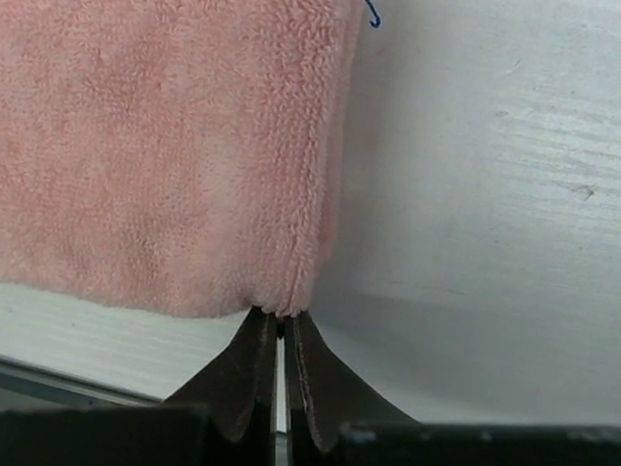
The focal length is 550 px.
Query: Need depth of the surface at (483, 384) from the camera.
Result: about 0.155 m
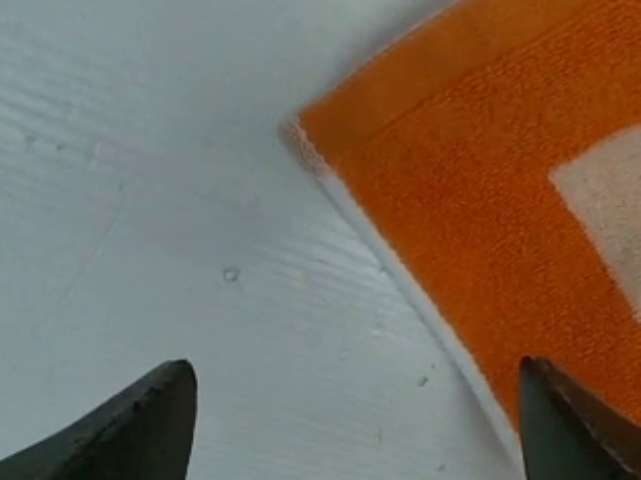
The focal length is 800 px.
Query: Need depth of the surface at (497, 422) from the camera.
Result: about 0.234 m
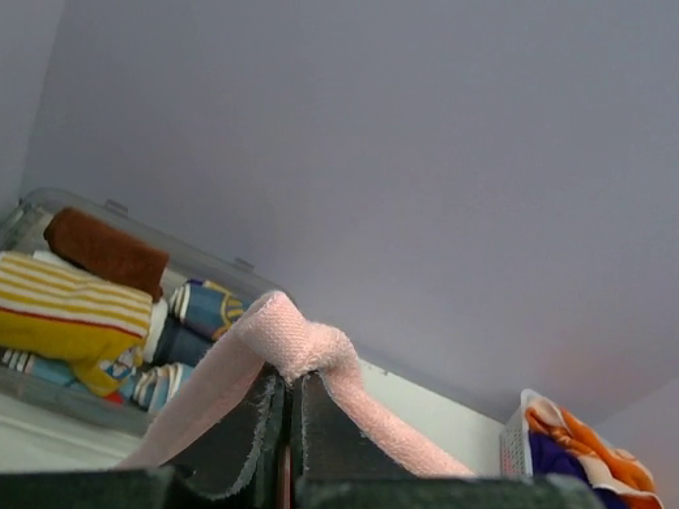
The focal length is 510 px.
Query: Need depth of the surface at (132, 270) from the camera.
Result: about 0.650 m
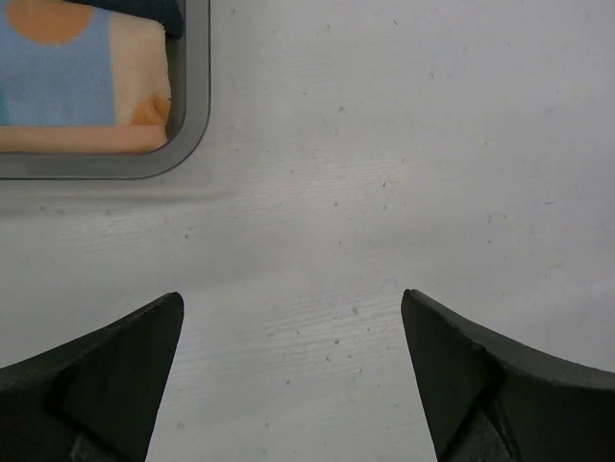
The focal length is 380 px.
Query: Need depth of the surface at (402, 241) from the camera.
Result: about 0.311 m
